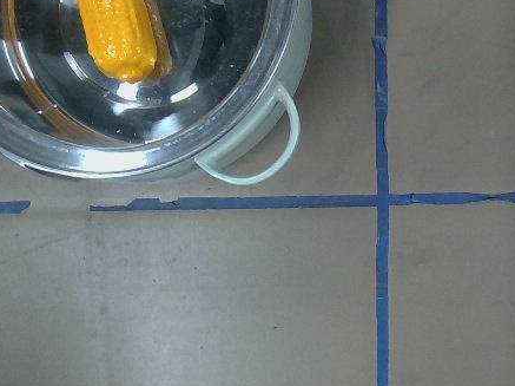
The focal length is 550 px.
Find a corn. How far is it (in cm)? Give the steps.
Position in the image: (121, 45)
Edge pixels: (82, 17), (145, 3)
Size in the image = sqrt((145 - 82)^2 + (17 - 3)^2) = 65 px
True size: about 4.3 cm
Depth = focal length * true size / size in the image = 550 * 4.3 / 65 = 36.4 cm
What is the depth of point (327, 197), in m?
0.464
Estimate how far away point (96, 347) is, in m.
0.482
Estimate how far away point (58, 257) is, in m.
0.474
